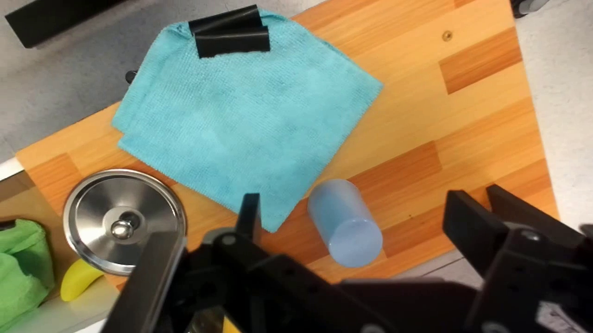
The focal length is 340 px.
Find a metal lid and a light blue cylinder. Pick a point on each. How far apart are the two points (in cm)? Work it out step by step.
Metal lid: at (122, 207), depth ≈ 28.6 cm
Light blue cylinder: at (349, 230), depth ≈ 24.2 cm
Difference across the image ≈ 18.4 cm
Depth difference = 28.6 − 24.2 = 4.4 cm
Straight-line distance = √(difference across the image² + depth difference²) = √(18.4² + 4.4²) = 18.9 cm
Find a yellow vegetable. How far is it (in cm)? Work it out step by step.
Pixel: (83, 273)
Edges: (68, 269), (85, 289)
Span in pixels = √((85 − 68)² + (289 − 269)²) = 26 px
Physical span ≈ 3.0 cm
Distance = focal length × physical span / span in pixels = 340 × 3.0 / 26 = 39.2 cm
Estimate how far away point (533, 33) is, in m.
0.871
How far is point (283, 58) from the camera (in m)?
0.247
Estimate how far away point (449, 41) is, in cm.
27.8
